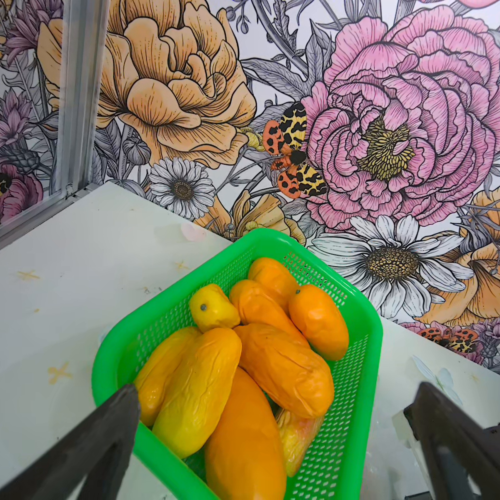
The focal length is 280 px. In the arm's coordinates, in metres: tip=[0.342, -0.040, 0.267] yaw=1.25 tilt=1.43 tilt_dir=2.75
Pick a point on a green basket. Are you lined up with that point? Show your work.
Green basket: pixel (367, 359)
Going straight down, the gripper lands: below the picture
Error right in the picture ≈ 0.223 m
Error up in the picture ≈ 0.181 m
Picture right, in the arm's axes = (cos(yaw), sin(yaw)) = (cos(1.25), sin(1.25)) = (0.315, 0.949)
Picture up, in the arm's axes = (-sin(yaw), cos(yaw)) = (-0.949, 0.315)
Move = error right × picture right + error up × picture up = 0.223 × (0.315, 0.949) + 0.181 × (-0.949, 0.315) = (-0.102, 0.269) m
Goal = tip + move = (0.342, -0.040) + (-0.102, 0.269) = (0.240, 0.229) m
Distance to move = √((-0.102)² + 0.269²) = 0.288 m
Lined up (within 0.02 m)? 0.288 ≥ 0.02, so no
